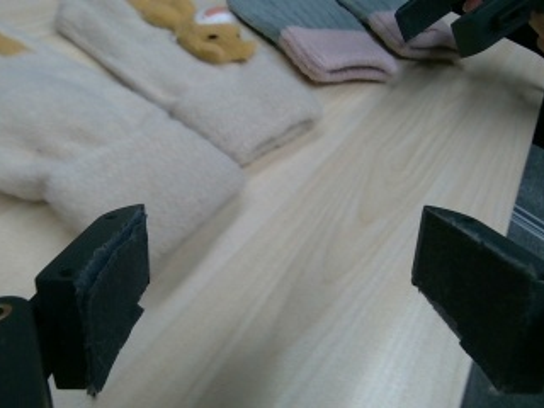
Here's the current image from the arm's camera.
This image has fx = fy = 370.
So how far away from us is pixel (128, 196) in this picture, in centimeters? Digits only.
14
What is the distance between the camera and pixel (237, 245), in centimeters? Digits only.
16
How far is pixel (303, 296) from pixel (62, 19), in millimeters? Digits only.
231
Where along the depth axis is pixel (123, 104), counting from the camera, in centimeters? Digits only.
19
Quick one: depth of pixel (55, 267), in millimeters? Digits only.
63
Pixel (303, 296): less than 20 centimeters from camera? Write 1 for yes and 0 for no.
1
